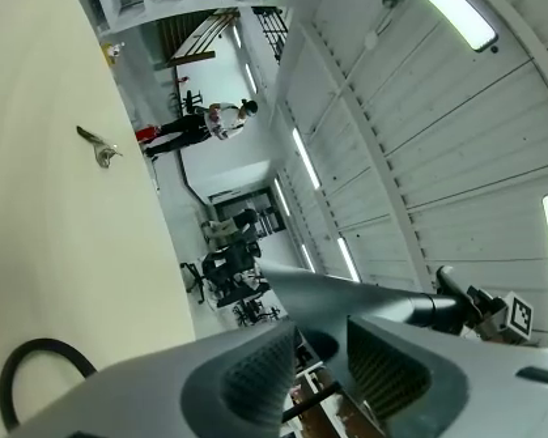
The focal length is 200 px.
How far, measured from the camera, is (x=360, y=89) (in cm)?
217.1

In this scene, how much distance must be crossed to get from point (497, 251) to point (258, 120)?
5.567 meters

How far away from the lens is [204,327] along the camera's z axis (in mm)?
2758

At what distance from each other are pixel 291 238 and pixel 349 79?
4.135 meters

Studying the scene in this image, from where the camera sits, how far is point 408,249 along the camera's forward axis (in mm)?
2047

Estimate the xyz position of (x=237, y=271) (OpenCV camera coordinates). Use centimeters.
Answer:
(-54.5, 75.3, 288.2)

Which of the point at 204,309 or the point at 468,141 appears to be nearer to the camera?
the point at 468,141

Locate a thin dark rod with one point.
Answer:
(313,402)

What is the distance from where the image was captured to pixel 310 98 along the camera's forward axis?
3414 mm

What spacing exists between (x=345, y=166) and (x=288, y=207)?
2.356m

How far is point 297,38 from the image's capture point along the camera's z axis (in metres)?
2.843

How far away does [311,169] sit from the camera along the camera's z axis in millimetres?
3464

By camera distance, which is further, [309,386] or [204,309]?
[204,309]

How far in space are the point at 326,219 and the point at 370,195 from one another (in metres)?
1.552

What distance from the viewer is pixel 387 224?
255.4cm

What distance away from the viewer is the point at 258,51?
436.4cm

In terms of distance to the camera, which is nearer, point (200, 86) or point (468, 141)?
point (468, 141)

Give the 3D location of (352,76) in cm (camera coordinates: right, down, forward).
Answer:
(96.1, -196.3, 219.7)
